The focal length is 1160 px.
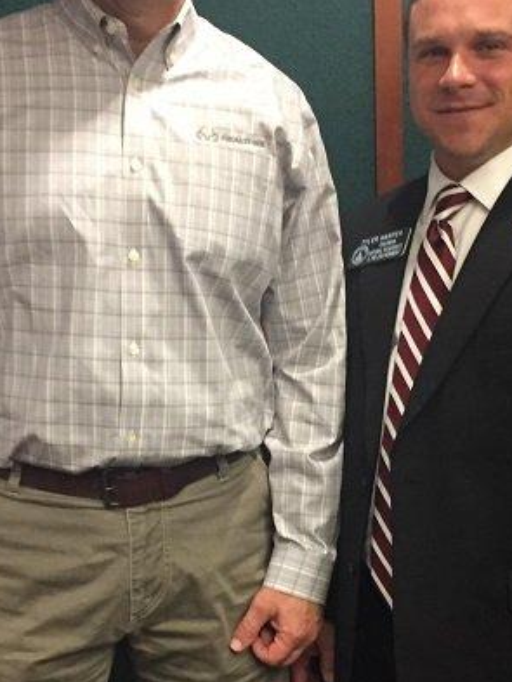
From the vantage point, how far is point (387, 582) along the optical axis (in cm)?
152

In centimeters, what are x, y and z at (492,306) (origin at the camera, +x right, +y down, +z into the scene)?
(29, -4, 141)

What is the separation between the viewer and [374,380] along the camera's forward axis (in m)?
1.56

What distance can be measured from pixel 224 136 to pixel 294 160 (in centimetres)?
11

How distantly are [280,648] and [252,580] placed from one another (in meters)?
0.10

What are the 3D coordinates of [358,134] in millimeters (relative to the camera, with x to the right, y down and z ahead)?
(159, -317, 1836)

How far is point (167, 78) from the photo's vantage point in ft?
5.11

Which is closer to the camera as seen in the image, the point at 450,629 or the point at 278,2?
the point at 450,629

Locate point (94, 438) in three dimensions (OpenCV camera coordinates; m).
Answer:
(-0.20, 0.12, 1.47)

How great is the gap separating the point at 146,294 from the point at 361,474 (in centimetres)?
38

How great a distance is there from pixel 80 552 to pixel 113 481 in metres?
0.10

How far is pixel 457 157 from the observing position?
1.50 meters

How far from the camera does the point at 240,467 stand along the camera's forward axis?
158cm

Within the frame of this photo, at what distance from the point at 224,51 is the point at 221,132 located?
0.14 meters

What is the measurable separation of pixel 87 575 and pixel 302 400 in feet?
1.23

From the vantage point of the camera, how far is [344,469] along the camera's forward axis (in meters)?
1.59

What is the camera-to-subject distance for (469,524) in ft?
4.65

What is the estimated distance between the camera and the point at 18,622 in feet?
4.92

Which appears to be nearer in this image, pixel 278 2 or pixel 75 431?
pixel 75 431

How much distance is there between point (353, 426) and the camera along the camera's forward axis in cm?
159
